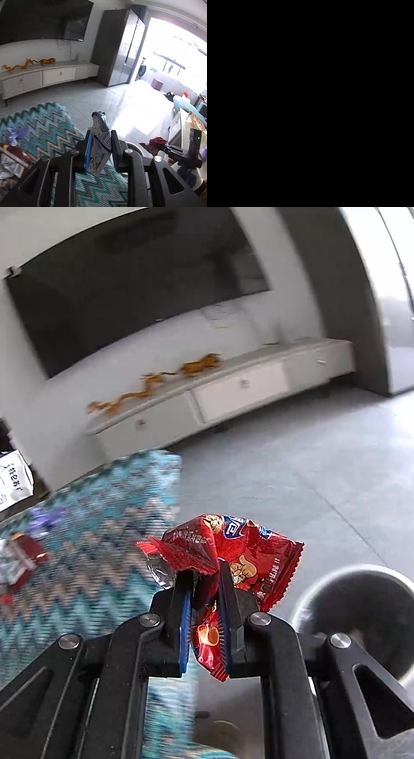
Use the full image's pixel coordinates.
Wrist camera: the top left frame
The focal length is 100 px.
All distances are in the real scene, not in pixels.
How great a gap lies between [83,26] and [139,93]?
191.1 centimetres

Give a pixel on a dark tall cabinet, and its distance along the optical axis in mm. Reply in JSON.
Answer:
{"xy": [119, 52], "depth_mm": 1641}

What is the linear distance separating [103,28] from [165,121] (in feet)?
7.193

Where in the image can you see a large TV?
(39,21)

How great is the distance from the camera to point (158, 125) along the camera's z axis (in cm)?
135.9

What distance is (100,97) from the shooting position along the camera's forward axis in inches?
63.60

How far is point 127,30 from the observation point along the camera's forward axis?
1.418 meters

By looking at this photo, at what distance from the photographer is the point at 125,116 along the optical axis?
1350 mm

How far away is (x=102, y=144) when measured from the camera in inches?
4.20

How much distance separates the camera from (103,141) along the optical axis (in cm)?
10.8

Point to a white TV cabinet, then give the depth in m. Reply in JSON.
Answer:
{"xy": [47, 76], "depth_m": 1.183}

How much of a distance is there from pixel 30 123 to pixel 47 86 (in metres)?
1.328

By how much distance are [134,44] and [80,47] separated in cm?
120.2

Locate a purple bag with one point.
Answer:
[16, 135]

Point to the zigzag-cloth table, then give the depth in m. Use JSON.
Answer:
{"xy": [47, 120], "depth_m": 0.354}

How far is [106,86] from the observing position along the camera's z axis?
203.2 centimetres

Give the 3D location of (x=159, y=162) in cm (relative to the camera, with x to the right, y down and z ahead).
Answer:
(4.4, 4.5, 5.6)

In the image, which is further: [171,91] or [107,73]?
[171,91]

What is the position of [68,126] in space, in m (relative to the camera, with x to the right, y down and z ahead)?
(-0.139, 0.090, 0.360)

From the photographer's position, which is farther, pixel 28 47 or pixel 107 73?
pixel 107 73

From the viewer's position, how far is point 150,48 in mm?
3026

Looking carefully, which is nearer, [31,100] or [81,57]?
[31,100]

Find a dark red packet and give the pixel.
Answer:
[12, 156]
